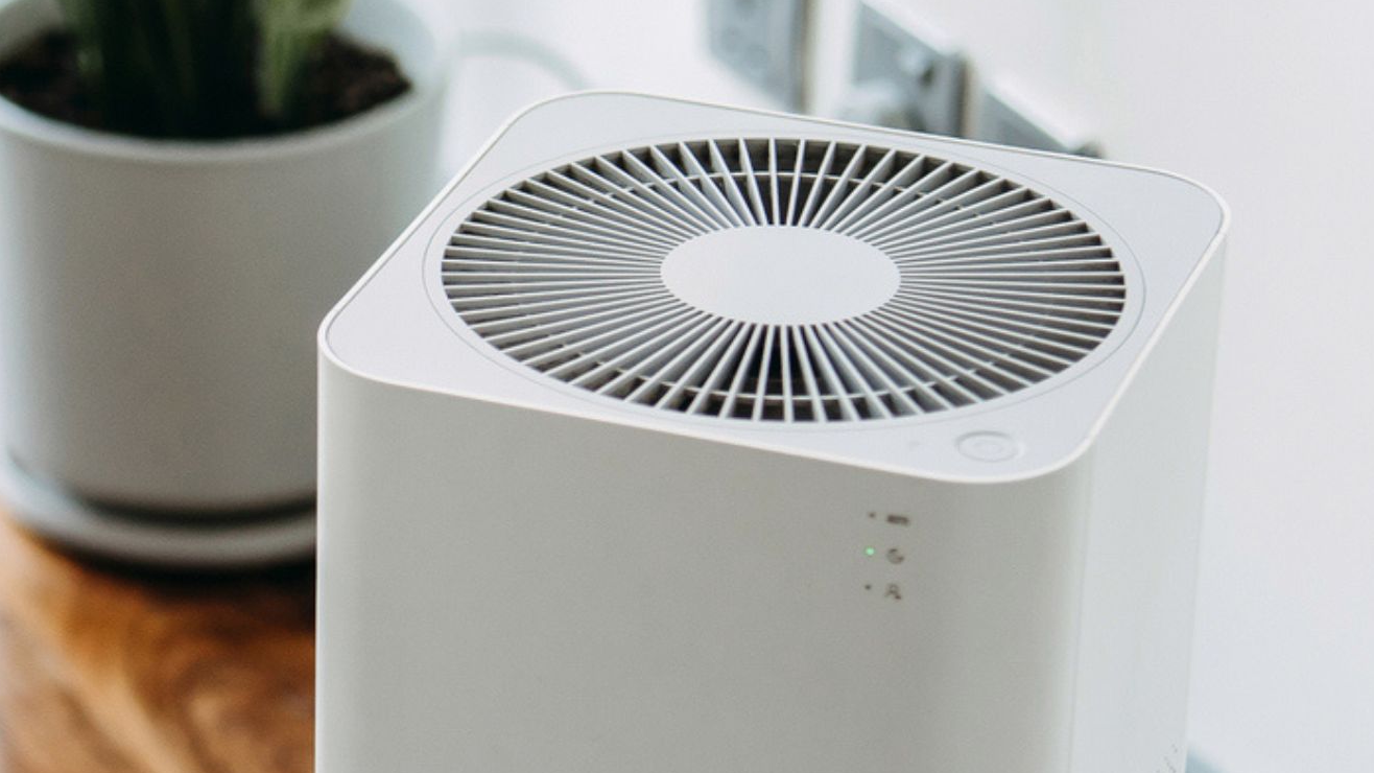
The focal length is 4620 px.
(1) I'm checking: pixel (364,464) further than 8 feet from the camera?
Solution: No
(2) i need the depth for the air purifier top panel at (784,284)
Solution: 4.7 feet
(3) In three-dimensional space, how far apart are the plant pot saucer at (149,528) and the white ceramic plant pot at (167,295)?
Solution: 0.5 feet
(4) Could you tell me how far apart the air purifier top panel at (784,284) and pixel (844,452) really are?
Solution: 0.3 feet
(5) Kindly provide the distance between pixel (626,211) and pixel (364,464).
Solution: 0.5 feet
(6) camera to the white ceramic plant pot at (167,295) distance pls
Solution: 7.0 feet
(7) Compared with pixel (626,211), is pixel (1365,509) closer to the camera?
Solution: No
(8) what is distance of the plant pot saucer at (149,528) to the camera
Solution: 7.3 feet
